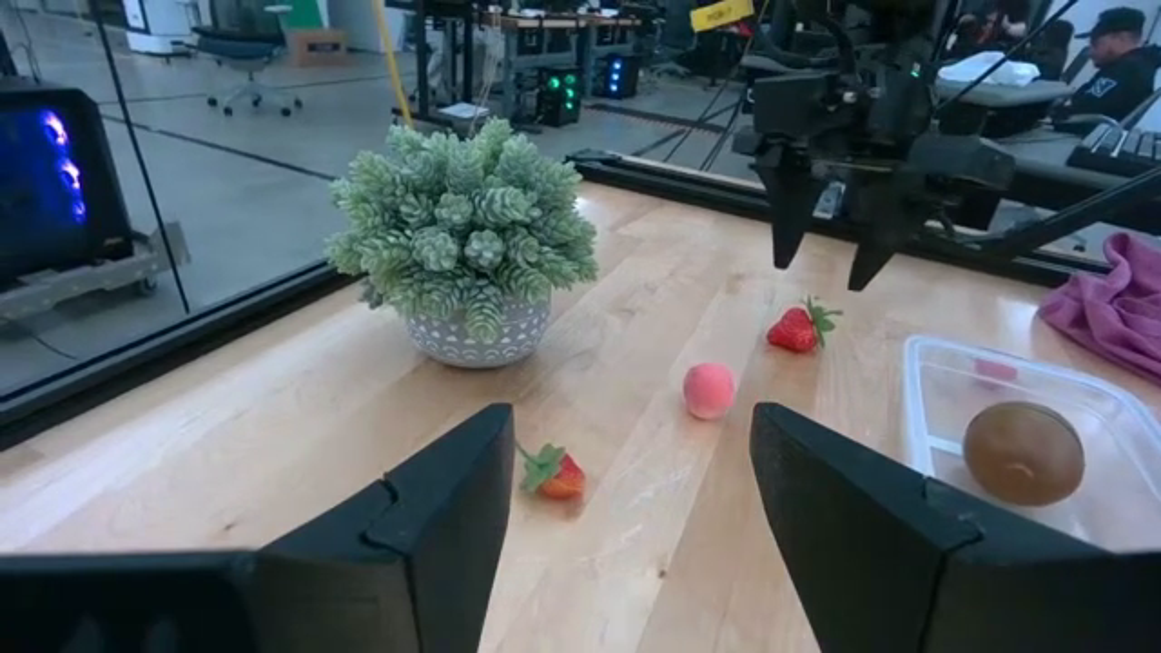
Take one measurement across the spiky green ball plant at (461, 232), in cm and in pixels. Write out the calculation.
True span: about 14.5 cm
Opposite edges: (328, 243), (590, 223)
Apparent span = sqrt((590 - 328)^2 + (243 - 223)^2) = 263 px
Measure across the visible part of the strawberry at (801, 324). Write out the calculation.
True span: about 3.7 cm
Opposite edges: (782, 315), (824, 336)
Apparent span = sqrt((824 - 782)^2 + (336 - 315)^2) = 47 px
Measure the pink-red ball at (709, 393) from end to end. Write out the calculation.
True span: about 3.3 cm
Opposite edges: (709, 363), (709, 419)
Apparent span = 419 - 363 = 56 px
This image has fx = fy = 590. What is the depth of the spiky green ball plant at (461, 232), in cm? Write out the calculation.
Distance from the camera = focal length * true span / apparent span = 590 * 14.5 / 263 = 32.5 cm
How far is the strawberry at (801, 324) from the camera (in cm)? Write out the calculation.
Distance from the camera = focal length * true span / apparent span = 590 * 3.7 / 47 = 46.4 cm
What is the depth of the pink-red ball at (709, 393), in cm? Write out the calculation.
Distance from the camera = focal length * true span / apparent span = 590 * 3.3 / 56 = 34.8 cm
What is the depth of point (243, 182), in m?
2.857
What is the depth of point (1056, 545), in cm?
5.8
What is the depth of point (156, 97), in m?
4.037
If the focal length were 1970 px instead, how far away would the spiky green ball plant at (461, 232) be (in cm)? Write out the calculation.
Distance from the camera = focal length * true span / apparent span = 1970 * 14.5 / 263 = 108.6 cm
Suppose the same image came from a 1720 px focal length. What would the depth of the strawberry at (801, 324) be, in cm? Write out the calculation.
Distance from the camera = focal length * true span / apparent span = 1720 * 3.7 / 47 = 135.4 cm
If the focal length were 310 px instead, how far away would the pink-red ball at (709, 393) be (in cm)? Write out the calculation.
Distance from the camera = focal length * true span / apparent span = 310 * 3.3 / 56 = 18.3 cm
